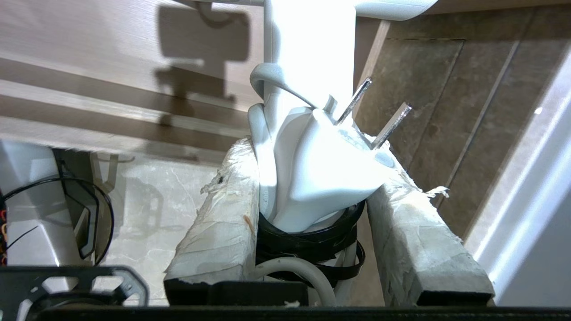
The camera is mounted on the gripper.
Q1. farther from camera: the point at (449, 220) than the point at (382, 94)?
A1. no

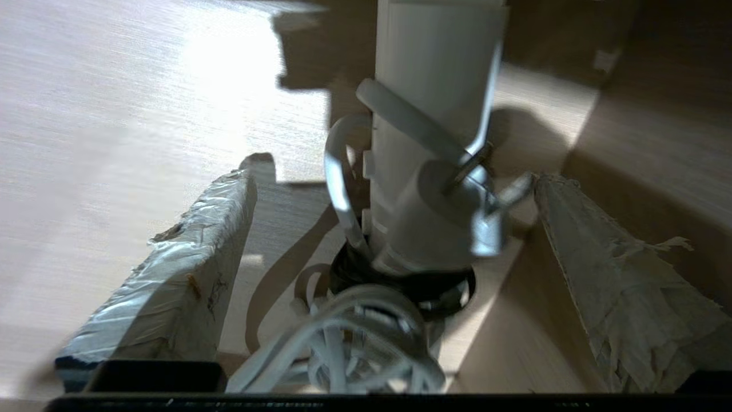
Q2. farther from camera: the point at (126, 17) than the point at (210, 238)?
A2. yes

